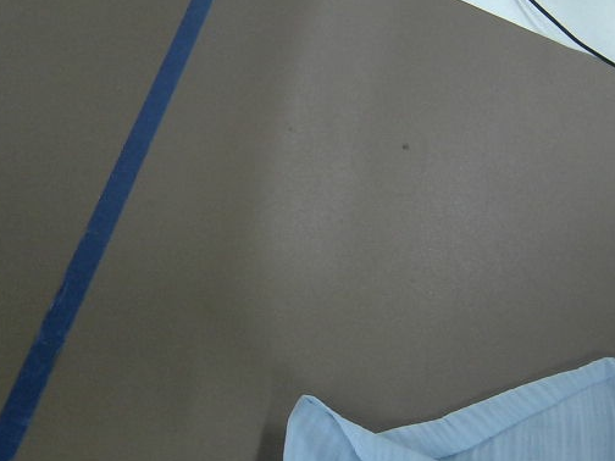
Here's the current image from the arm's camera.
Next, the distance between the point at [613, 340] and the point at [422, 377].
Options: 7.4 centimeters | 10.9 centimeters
10.9 centimeters
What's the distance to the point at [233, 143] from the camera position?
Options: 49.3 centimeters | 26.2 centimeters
26.2 centimeters
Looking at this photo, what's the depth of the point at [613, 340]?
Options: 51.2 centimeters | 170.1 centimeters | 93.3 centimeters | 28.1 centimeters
28.1 centimeters
